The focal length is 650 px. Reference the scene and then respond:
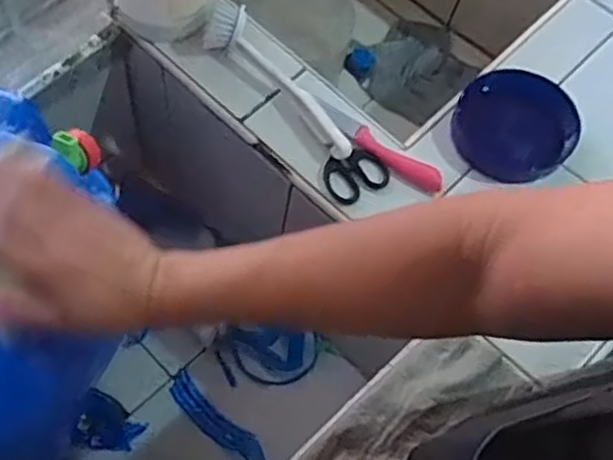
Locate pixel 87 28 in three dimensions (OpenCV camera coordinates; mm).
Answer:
(-252, -224, 740)

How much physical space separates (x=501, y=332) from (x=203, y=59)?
1.497 ft

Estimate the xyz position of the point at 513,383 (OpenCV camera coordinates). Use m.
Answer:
(0.177, 0.138, 0.591)

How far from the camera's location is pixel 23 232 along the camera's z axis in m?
0.467

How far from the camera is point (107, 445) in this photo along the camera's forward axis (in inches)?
32.00

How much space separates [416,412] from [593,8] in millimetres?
527

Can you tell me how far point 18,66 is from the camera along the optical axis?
69.1cm

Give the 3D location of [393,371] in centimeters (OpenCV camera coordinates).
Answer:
(7.4, 12.9, 58.7)

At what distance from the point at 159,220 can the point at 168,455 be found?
36.2cm

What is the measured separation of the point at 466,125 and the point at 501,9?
13.14 inches

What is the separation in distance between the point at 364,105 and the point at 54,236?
588 mm

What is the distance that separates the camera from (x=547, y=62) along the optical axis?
799 mm

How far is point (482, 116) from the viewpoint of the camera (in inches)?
28.08

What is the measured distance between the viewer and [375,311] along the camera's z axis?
451 millimetres

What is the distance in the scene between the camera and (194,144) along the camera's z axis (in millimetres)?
877

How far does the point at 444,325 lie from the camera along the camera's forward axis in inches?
17.49

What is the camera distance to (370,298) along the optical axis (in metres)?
0.450

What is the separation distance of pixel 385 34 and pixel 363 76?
4.54 inches
